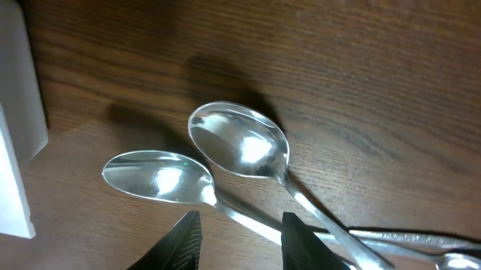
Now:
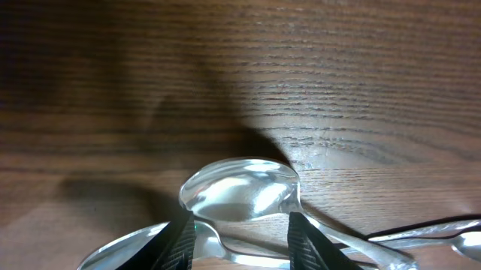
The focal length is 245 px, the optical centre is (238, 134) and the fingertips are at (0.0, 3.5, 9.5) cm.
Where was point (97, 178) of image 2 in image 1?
[134, 108]
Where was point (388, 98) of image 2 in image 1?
[376, 91]
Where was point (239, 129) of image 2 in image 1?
[247, 91]
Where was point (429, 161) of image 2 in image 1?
[411, 162]
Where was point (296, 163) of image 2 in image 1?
[290, 134]
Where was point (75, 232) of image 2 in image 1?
[106, 151]
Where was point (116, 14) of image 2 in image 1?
out of view
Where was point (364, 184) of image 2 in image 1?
[349, 170]
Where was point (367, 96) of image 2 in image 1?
[357, 85]
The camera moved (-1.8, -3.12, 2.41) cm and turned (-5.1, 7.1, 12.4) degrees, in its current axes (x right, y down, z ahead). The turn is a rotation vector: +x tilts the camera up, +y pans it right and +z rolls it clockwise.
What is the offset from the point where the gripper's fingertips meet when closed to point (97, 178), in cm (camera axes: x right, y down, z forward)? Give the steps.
In image 1: (134, 108)
Lens distortion: small
Without the rotation = (134, 108) rotated by (5.1, -7.1, -12.4) degrees = (89, 112)
Parallax in y = 112 - 178 = -66 px
Pixels from centre = 112 - 134 = -22 px
Depth = (focal length * move down - pixels from centre * move ahead) / parallax = (245 * (-3.12) - (-22) * 2.41) / (-66) = (-764.4 - (-53.02)) / (-66) = -711.38 / (-66) = 10.8 cm
Right of the camera = (x - centre x) * depth / focal length = (97 - 238) * 10.8 / 245 = -6.2 cm
Down from the camera = (y - centre y) * depth / focal length = (178 - 134) * 10.8 / 245 = 1.9 cm
Offset = (right, down, depth) - fingertips = (-6.2, 1.9, 10.8) - (0.0, 3.5, 9.5) = (-6.2, -1.6, 1.3) cm
Would the fingertips close on that exact spot? no
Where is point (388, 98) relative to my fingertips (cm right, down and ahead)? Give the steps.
In image 1: (376, 91)
Lens distortion: small
Without the rotation = (376, 91) rotated by (5.1, -7.1, -12.4) degrees = (327, 47)
Parallax in x = 327 - 388 = -61 px
Pixels from centre = 327 - 238 = 89 px
Depth = (focal length * move right - pixels from centre * move ahead) / parallax = (245 * (-1.8) - 89 * 2.41) / (-61) = (-441 - 214.49) / (-61) = -655.49 / (-61) = 10.7 cm
Right of the camera: about 6.7 cm
Down from the camera: about -1.6 cm
Offset = (right, down, depth) - fingertips = (6.7, -1.6, 10.7) - (0.0, 3.5, 9.5) = (6.7, -5.1, 1.2) cm
Would the fingertips close on that exact spot? no
